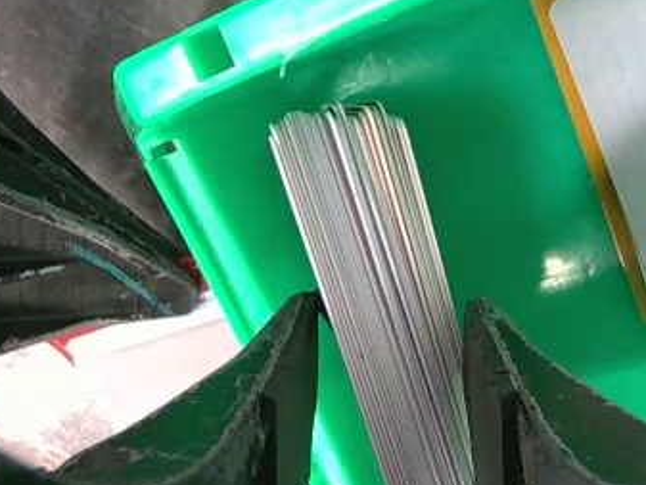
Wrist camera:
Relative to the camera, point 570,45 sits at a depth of sixteen centimetres.
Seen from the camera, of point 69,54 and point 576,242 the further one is point 69,54.
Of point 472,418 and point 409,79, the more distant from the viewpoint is point 409,79.
